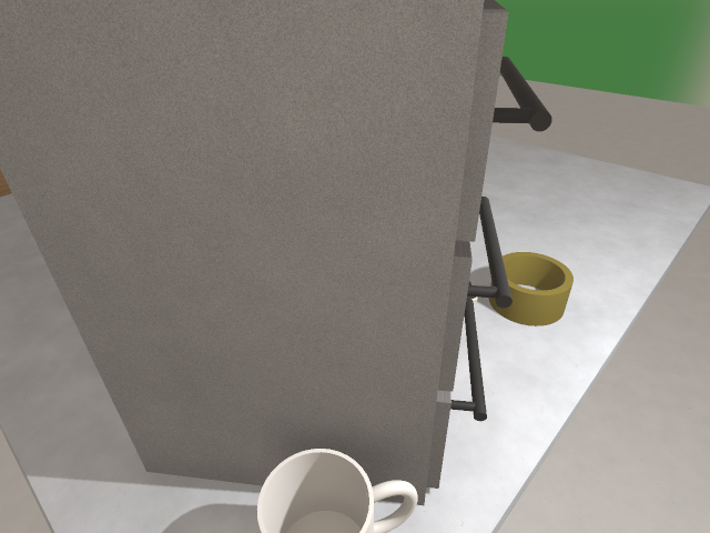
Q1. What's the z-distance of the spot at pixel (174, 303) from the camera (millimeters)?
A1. Estimated at 293 millimetres.

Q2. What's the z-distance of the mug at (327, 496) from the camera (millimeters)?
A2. Estimated at 368 millimetres.

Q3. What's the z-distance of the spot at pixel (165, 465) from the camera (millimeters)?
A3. Estimated at 406 millimetres.

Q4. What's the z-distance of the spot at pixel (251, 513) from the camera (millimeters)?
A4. Estimated at 383 millimetres.

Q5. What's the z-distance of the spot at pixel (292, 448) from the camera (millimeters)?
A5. Estimated at 364 millimetres.

